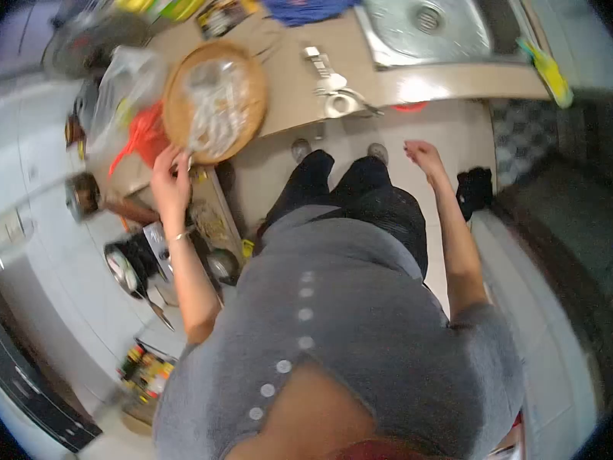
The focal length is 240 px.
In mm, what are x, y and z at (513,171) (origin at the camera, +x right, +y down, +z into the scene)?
(1200, -320, 929)

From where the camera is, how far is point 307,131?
116.9 centimetres

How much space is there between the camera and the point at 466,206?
1.096 meters

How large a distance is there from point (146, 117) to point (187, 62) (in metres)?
0.179

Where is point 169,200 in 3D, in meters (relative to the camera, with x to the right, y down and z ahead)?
(-0.228, -0.048, 0.342)

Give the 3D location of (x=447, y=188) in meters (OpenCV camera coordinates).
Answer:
(0.280, -0.080, 0.401)

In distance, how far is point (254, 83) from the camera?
40.8cm

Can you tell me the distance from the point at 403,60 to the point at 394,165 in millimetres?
832

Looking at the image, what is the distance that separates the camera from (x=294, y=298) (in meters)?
0.212

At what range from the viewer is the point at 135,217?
78.4cm

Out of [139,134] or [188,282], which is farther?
[139,134]

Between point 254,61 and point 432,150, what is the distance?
1.436 ft

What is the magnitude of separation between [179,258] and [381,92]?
0.464m

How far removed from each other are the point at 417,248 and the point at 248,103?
17.03 inches

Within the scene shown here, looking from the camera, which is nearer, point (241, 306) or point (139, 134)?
point (241, 306)

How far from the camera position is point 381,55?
362 millimetres

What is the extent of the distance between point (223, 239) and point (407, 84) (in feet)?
3.820

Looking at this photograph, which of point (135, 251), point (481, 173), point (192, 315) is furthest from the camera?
point (481, 173)

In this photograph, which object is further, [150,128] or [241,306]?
[150,128]

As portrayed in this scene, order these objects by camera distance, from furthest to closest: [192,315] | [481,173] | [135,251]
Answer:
[481,173]
[135,251]
[192,315]

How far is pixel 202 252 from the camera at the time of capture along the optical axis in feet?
4.083

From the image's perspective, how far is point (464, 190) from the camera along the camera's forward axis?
106.4cm

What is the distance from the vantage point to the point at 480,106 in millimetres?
850
